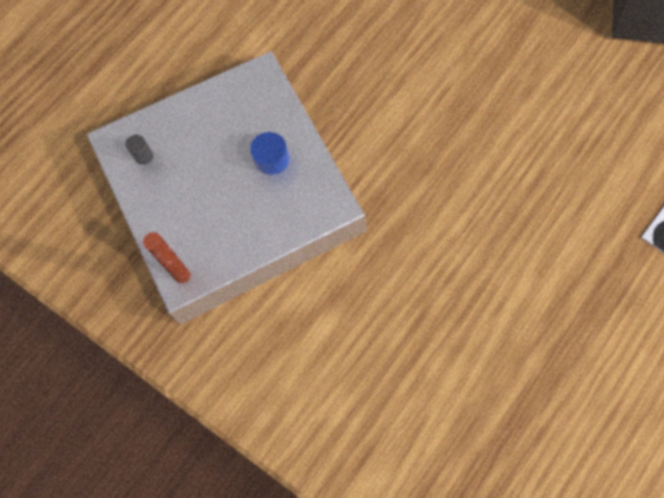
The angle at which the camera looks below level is 70 degrees.
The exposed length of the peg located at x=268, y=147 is 0.01 m.
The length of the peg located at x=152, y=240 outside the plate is 0.04 m.
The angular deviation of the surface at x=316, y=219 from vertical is 90 degrees.
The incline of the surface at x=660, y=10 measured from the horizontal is 90 degrees.
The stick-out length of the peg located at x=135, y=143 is 0.01 m.
